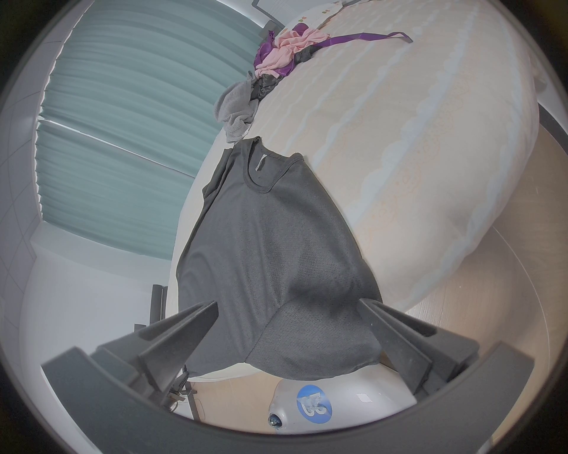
Pixel (244, 278) has a depth from the camera of 19.2 centimetres.
Pixel (386, 116) has a depth from the camera of 10.3 centimetres.
Pixel (334, 337) has a depth from the camera of 9.1 centimetres.
Pixel (421, 244) has a depth from the camera of 7.4 centimetres.
Pixel (218, 337) has a depth from the camera of 20.3 centimetres.
